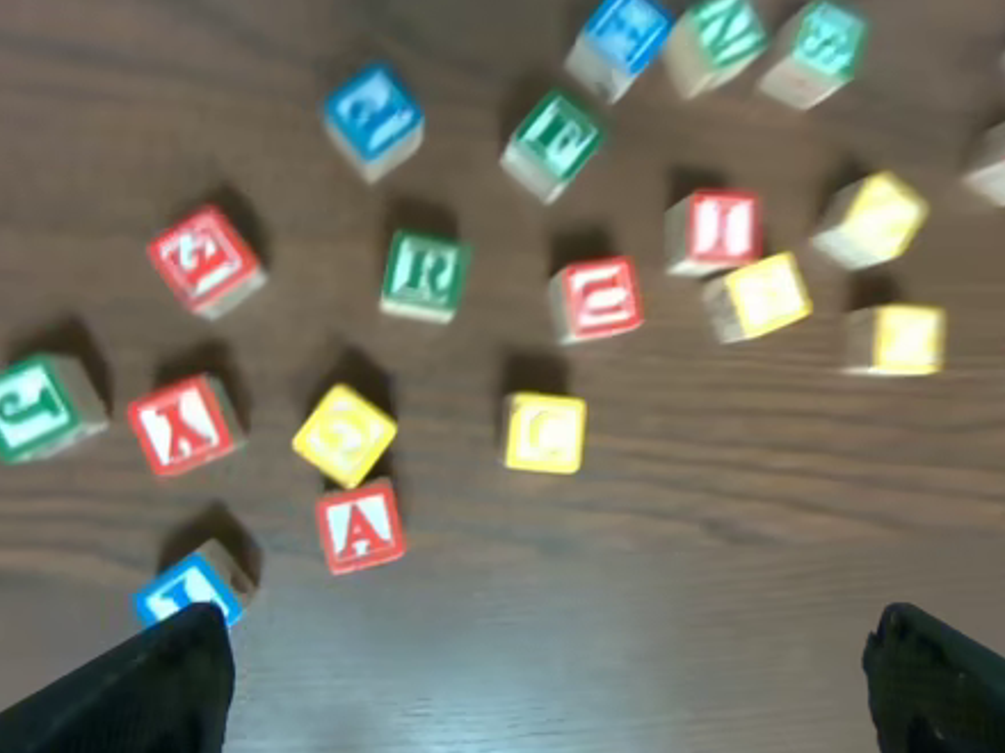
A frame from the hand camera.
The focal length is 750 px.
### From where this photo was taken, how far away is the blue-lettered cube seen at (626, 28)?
31.5 cm

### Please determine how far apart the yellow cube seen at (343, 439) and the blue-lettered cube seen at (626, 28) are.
20.8 cm

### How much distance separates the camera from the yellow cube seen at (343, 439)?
29.0 cm

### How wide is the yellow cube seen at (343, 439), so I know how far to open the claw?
3.0 cm

